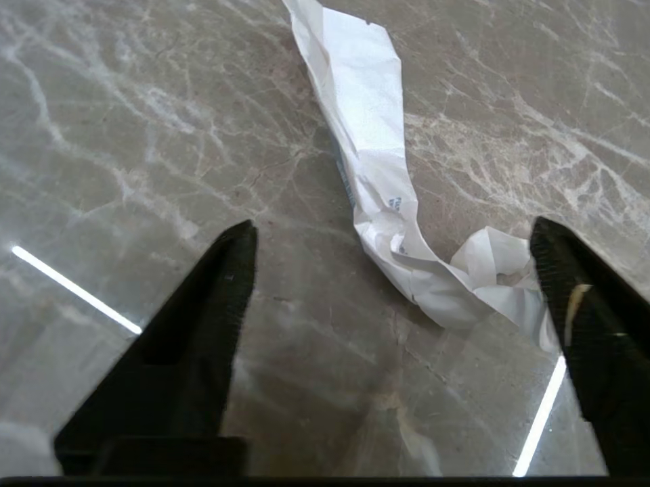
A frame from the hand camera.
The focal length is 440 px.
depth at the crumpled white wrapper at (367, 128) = 14.2 cm.
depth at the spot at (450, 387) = 13.9 cm.
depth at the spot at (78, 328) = 12.9 cm.
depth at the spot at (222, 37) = 16.9 cm.
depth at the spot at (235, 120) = 15.8 cm.
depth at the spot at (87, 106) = 15.2 cm.
